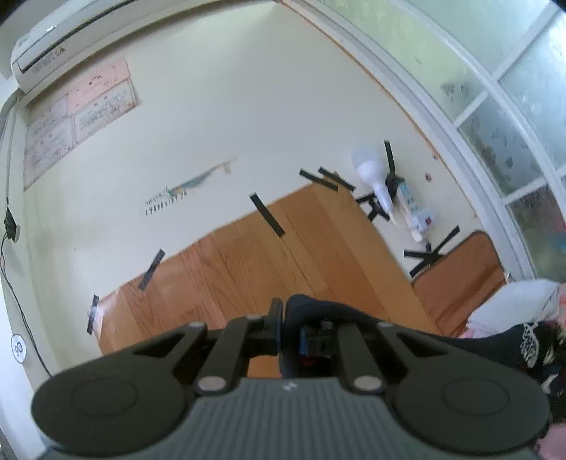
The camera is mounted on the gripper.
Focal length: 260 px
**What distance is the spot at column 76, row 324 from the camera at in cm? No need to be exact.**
50

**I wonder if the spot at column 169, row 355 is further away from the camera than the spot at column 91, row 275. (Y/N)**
N

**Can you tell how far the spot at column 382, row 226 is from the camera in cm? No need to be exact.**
64

